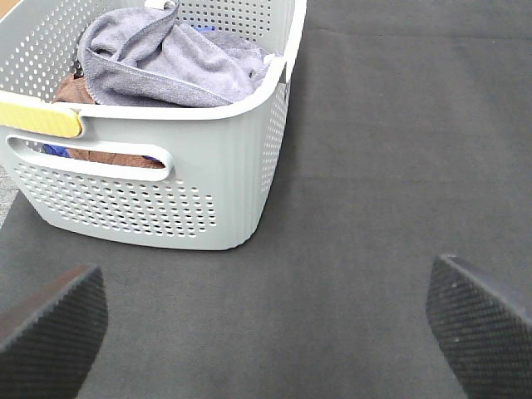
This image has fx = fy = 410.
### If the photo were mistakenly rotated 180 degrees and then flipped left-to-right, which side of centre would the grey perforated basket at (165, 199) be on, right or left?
Left.

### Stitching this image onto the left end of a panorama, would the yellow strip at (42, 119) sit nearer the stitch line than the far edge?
No.

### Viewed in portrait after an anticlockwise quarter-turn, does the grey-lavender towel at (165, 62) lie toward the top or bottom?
Bottom.

